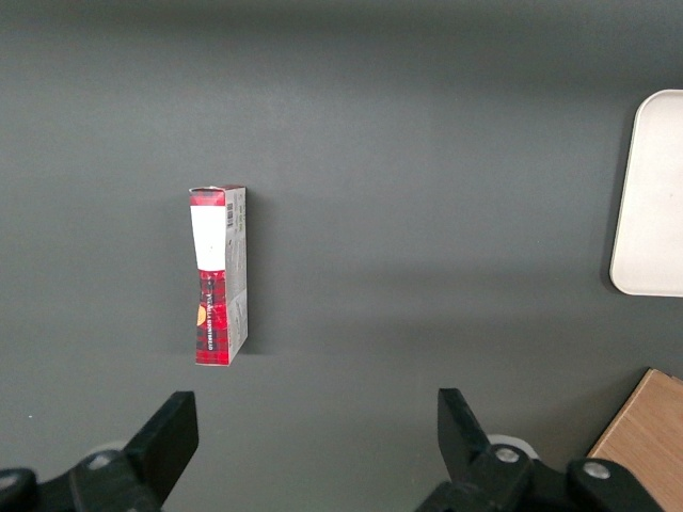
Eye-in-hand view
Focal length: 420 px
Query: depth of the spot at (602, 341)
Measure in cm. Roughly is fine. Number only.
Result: 57
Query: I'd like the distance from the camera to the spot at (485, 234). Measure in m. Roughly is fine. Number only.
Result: 0.54
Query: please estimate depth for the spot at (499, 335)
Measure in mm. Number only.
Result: 568
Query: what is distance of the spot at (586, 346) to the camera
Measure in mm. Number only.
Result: 571
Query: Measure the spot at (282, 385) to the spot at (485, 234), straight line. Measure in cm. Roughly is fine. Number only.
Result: 35
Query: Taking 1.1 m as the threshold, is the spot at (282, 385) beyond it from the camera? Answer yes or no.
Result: No
